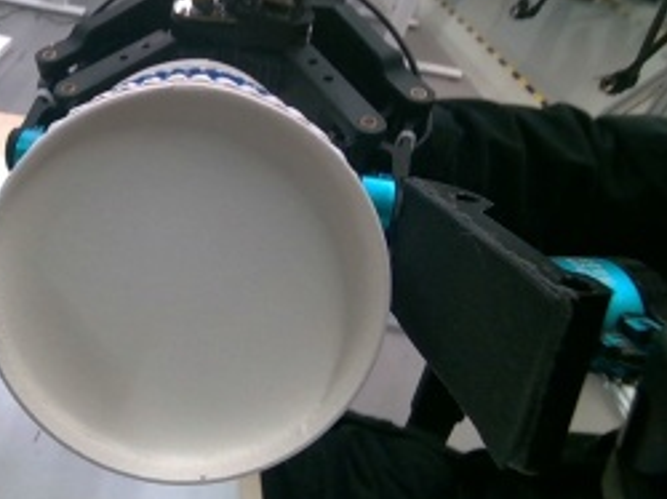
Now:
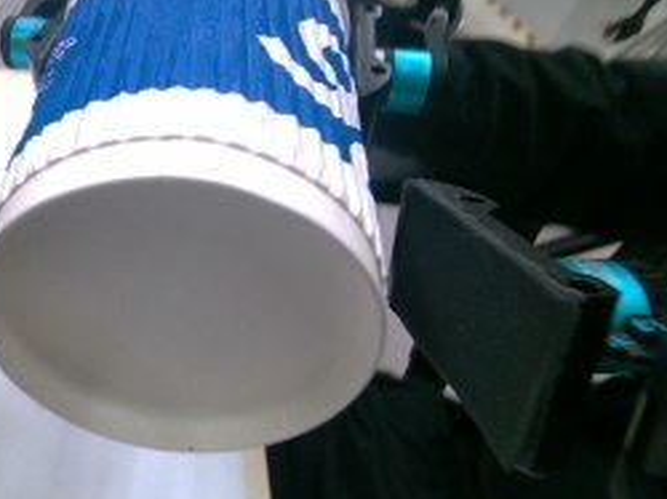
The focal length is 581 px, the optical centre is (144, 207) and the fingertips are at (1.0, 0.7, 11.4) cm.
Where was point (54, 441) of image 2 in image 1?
[54, 481]
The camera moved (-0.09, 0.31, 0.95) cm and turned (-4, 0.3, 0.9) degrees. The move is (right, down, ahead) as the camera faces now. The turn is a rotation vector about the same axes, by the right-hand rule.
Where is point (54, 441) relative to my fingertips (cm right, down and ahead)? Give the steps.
Match in image 1: (54, 481)
Lens distortion: small
Without the rotation = (54, 481) rotated by (4, -0.3, -0.9) degrees = (57, 434)
Parallax in y = 434 - 441 = -7 px, too small to triangulate
Estimated depth ≈ 29.8 cm
Right of the camera = (x - centre x) × depth / focal length = (54 - 144) × 29.8 / 581 = -4.6 cm
Down from the camera = (y - centre y) × depth / focal length = (441 - 207) × 29.8 / 581 = 12.0 cm
Offset = (right, down, depth) - fingertips = (-4.6, 12.0, 29.8) - (1.0, 0.7, 11.4) = (-5.6, 11.3, 18.4) cm
Between the fingers? no
